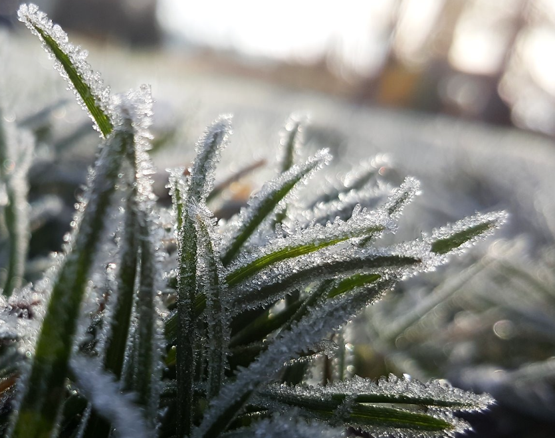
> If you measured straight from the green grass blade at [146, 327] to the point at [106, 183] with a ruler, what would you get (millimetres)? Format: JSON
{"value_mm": 16}
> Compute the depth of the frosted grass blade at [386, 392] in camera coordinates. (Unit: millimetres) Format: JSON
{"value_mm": 99}
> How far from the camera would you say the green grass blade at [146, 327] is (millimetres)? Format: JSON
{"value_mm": 87}
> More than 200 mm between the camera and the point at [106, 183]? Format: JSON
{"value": false}
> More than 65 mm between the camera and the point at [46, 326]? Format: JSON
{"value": true}
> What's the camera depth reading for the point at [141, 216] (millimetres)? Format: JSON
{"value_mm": 86}
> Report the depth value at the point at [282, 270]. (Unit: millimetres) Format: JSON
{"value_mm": 98}
